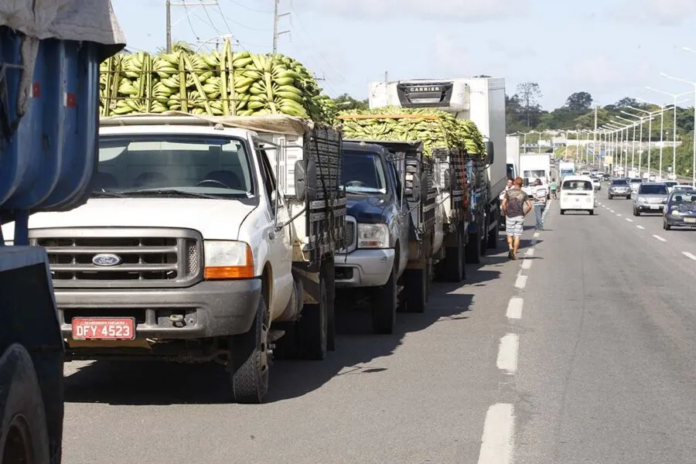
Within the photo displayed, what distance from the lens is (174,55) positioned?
10.8 meters

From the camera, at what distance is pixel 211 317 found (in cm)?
789

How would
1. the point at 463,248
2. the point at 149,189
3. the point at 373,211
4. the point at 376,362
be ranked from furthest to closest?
the point at 463,248 > the point at 373,211 > the point at 376,362 > the point at 149,189

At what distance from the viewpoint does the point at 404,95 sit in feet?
83.0

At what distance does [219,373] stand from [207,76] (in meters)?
2.56

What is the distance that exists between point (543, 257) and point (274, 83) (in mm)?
16352

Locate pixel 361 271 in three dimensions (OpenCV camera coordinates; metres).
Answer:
(0.14, 0.39, 12.23)

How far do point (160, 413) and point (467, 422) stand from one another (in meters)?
2.06

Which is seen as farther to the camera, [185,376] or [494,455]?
[185,376]

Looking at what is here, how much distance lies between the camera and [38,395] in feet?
14.2

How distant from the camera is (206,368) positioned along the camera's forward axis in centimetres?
1051

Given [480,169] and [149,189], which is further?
[480,169]

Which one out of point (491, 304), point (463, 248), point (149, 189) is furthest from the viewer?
point (463, 248)

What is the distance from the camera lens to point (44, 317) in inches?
176

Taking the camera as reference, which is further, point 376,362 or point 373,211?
point 373,211

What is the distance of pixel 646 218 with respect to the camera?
5328 cm

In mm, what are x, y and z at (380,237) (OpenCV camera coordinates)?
(329, 52, 12562)

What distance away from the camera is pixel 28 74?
4.17m

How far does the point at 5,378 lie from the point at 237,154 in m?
5.35

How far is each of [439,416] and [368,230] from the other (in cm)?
465

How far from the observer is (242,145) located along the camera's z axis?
927cm

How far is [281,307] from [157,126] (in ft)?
5.53

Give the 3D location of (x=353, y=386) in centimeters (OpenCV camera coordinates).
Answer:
(4, 118, 939)
